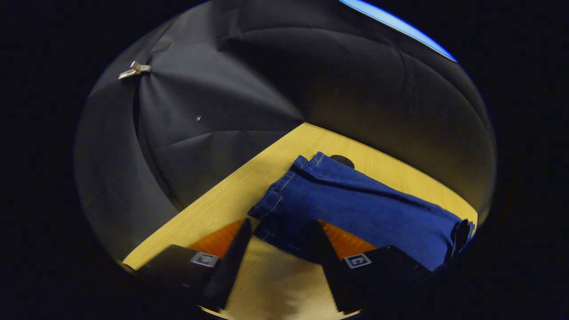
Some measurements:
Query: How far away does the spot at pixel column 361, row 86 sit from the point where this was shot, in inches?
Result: 7.8
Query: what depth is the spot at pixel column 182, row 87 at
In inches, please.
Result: 9.5
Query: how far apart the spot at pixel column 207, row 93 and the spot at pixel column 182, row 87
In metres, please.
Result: 0.078
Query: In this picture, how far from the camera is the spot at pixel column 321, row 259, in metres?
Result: 0.095
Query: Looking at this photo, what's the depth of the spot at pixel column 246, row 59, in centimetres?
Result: 23.6
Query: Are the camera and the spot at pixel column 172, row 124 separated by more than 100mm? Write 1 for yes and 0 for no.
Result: 1
